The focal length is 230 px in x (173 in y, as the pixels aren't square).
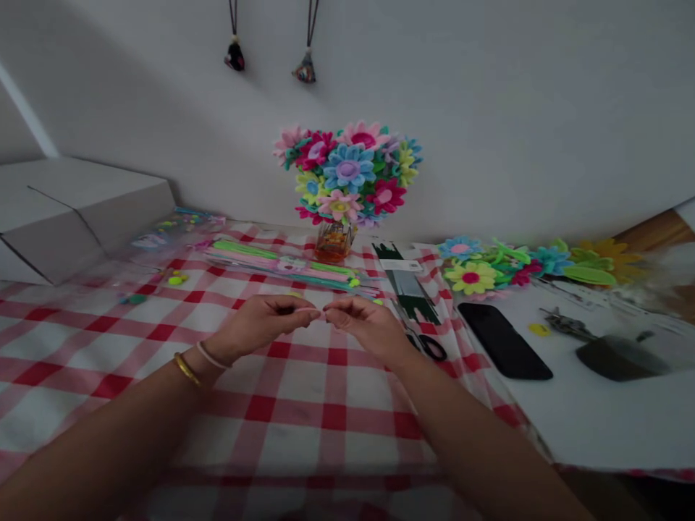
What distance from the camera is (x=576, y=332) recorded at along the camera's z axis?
496 millimetres

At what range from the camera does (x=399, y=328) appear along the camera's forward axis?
0.268 metres

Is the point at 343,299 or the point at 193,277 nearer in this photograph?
the point at 343,299

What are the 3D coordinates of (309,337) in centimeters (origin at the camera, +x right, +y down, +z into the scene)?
(-6.0, 15.9, 34.7)

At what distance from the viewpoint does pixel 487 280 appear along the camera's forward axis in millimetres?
460

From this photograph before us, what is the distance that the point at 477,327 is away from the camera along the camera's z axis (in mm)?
446

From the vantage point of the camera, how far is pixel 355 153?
32.0 centimetres

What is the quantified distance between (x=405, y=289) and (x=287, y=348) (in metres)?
0.295

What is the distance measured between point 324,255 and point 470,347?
0.356m

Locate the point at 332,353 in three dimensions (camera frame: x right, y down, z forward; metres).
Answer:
(-0.024, 0.181, 0.330)

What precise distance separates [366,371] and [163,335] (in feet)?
0.959

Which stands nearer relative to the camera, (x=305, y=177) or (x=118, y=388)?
(x=118, y=388)

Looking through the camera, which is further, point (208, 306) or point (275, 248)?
point (275, 248)

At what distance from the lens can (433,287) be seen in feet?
1.773

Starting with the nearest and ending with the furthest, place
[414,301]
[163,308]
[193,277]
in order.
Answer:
[163,308]
[193,277]
[414,301]

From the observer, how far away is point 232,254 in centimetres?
44.5

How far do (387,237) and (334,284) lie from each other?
37.0cm

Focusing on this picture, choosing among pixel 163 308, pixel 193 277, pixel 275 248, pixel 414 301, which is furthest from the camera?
pixel 275 248

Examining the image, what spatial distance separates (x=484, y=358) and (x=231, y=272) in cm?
48.7

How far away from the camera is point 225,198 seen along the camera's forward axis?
0.565 metres

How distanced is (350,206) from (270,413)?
39.1 cm

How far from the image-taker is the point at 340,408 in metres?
0.270

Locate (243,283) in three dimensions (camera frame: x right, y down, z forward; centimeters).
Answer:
(-20.0, 5.9, 41.7)
